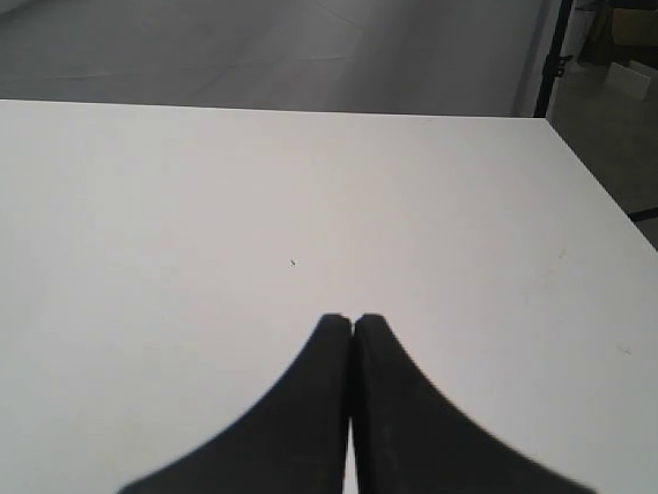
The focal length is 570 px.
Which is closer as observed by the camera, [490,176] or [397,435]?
[397,435]

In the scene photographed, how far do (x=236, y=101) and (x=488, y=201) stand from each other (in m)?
0.640

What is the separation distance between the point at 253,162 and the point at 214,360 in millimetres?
255

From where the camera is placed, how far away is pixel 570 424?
328 mm

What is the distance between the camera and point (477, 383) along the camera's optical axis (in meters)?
0.347

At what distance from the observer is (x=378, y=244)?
1.494 feet

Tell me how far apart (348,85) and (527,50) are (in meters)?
0.323

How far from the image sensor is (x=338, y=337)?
0.107m

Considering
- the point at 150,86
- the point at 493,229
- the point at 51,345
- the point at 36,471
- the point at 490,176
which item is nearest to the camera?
the point at 36,471

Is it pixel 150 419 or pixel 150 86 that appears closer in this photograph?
pixel 150 419

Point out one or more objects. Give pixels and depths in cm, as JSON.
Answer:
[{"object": "black stand", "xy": [556, 44], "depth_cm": 89.2}]

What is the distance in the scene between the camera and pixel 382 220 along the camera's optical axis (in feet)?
1.590

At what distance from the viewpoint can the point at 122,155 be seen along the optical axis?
1.789 ft

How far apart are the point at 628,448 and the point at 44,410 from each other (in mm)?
318

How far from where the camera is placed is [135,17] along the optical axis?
941 millimetres

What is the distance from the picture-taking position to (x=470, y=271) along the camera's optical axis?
17.10 inches

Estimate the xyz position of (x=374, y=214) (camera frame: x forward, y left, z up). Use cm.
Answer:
(49.0, -3.9, 2.8)

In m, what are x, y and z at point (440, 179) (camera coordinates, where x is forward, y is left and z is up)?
(0.545, -0.107, 0.065)
